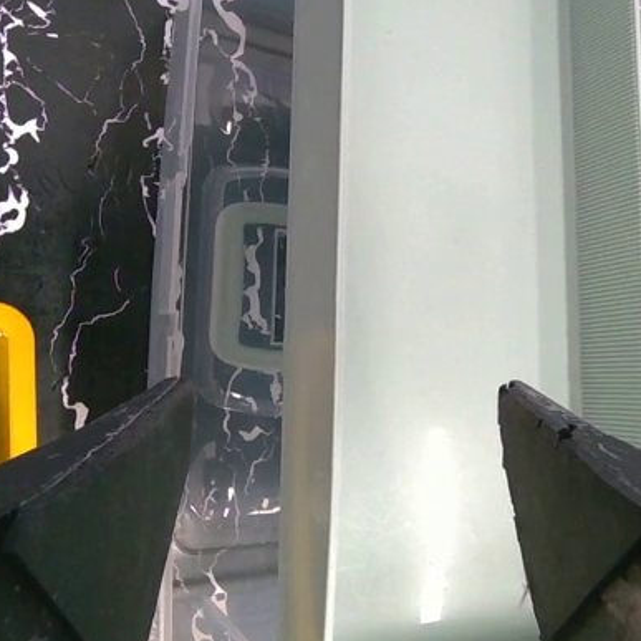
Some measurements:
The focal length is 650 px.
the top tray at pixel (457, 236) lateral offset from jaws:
4.9 centimetres right.
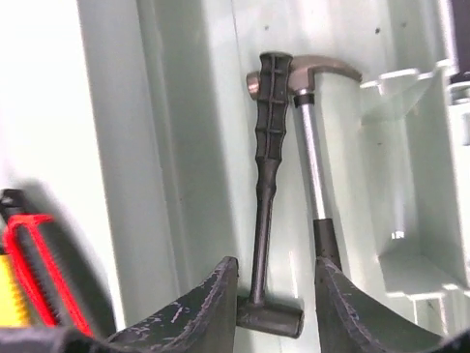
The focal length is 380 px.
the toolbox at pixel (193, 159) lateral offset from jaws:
6.9 centimetres left.
